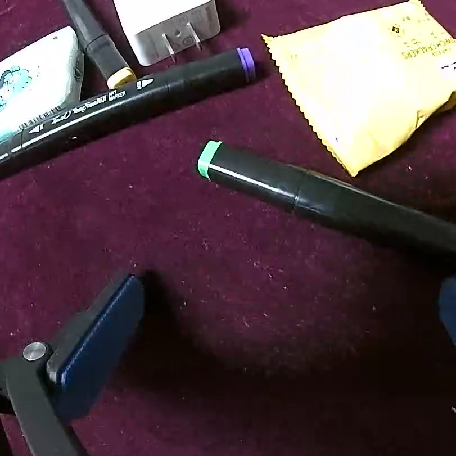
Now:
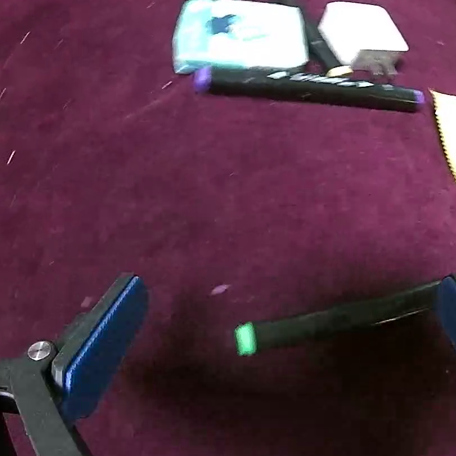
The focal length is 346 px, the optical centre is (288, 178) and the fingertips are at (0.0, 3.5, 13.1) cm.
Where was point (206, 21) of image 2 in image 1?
out of view
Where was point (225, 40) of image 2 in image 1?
out of view
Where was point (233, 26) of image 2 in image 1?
[3, 86]
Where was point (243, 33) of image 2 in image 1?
[9, 92]
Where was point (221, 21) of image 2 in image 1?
out of view
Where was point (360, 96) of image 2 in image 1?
[146, 102]
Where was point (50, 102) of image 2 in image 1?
out of view
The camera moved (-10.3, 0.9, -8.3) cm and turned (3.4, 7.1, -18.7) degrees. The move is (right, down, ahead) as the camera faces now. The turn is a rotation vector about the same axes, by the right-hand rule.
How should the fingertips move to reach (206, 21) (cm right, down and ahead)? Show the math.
Same point in image 1: out of view, so can't triangulate
Estimated depth ≈ 18.9 cm
Right of the camera ≈ -5.0 cm
Down from the camera ≈ -9.5 cm
From the fingertips = (right, down, depth) - fingertips = (-5.0, -9.5, 18.9) - (0.0, 3.5, 13.1) = (-5.0, -13.0, 5.8) cm
Between the fingers? no
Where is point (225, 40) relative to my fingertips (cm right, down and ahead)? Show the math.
Same point in image 1: out of view, so can't triangulate
Estimated depth ≈ 18.7 cm
Right of the camera ≈ -3.7 cm
Down from the camera ≈ -8.0 cm
From the fingertips = (right, down, depth) - fingertips = (-3.7, -8.0, 18.7) - (0.0, 3.5, 13.1) = (-3.7, -11.5, 5.6) cm
Between the fingers? no
